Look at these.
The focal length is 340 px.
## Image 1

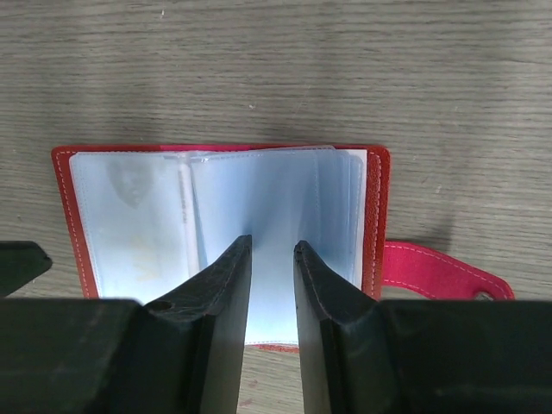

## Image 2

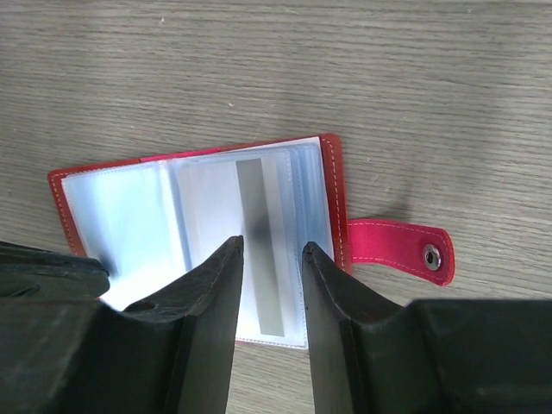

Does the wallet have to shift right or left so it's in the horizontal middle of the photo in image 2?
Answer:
right
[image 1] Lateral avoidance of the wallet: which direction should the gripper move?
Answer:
right
